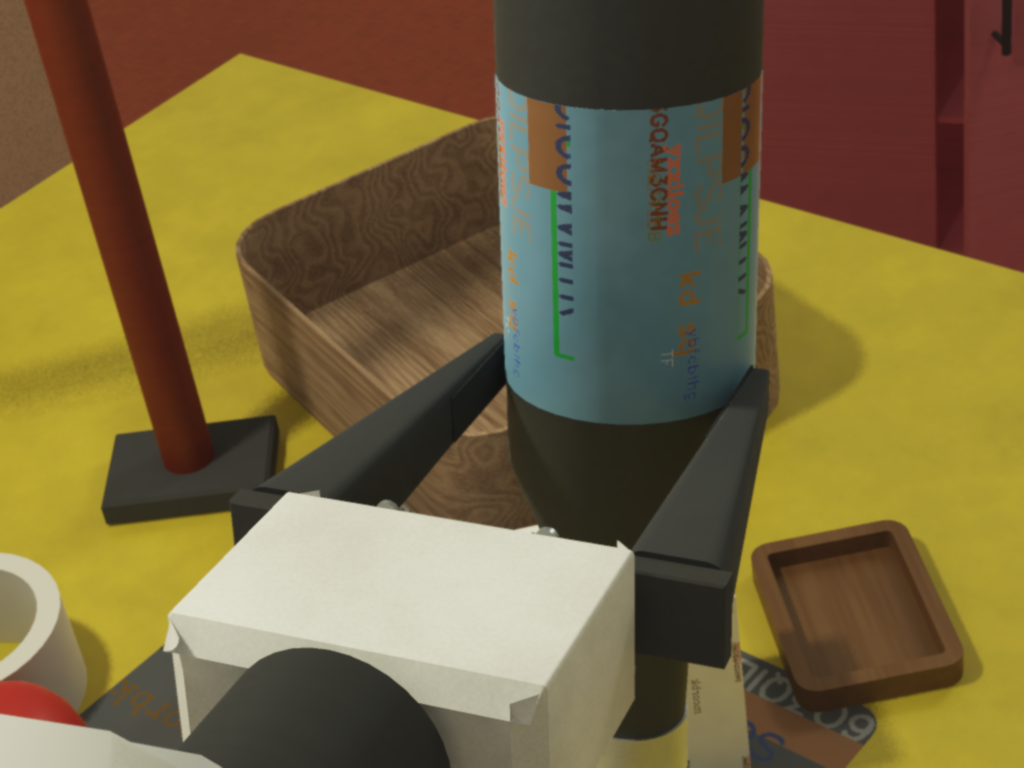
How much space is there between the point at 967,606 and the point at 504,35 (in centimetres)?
53.3

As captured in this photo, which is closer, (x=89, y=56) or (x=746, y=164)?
(x=746, y=164)

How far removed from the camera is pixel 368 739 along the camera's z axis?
33.2cm

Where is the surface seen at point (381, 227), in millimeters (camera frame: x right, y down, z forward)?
(-74, -89, 1155)

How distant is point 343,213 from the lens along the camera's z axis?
1.135m

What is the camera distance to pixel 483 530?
391 mm

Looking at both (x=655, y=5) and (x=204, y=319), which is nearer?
(x=655, y=5)

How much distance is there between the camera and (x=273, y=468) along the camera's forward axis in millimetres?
1038

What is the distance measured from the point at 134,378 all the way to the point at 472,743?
0.810 m

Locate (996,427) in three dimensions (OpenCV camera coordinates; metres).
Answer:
(0.238, 0.021, 1.000)

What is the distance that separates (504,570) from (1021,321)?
2.432 ft

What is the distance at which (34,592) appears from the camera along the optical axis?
92.1 centimetres

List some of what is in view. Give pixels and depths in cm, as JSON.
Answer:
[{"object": "tray", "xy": [856, 616], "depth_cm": 90.5}]

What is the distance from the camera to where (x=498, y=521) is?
0.961 m

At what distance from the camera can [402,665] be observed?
1.155ft

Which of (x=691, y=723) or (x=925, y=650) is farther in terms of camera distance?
(x=925, y=650)

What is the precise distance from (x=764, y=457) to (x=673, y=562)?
619 millimetres

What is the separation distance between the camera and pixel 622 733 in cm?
52.3
